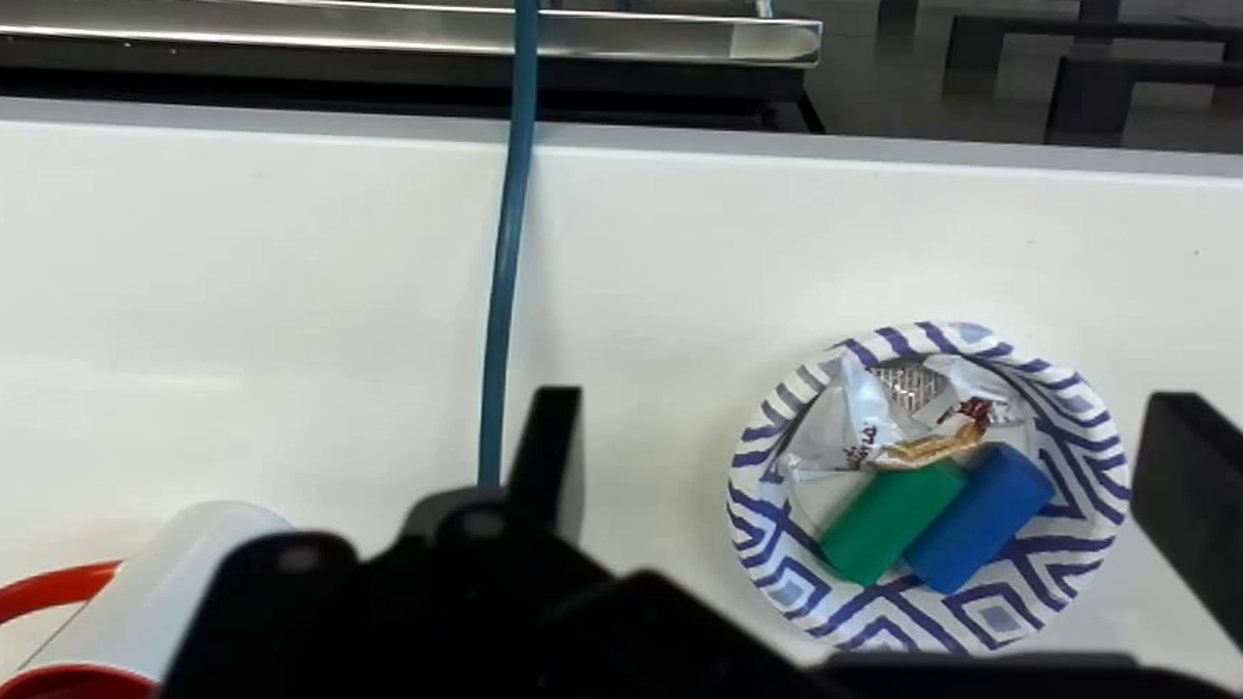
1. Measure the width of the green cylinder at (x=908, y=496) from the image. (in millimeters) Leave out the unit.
27
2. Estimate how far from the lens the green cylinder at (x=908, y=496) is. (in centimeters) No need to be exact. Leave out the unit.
41
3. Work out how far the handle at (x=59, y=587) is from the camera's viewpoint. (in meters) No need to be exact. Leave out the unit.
0.41
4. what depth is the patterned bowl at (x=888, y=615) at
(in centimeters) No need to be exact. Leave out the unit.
43
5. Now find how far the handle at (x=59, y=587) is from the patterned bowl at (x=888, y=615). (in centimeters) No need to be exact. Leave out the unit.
34
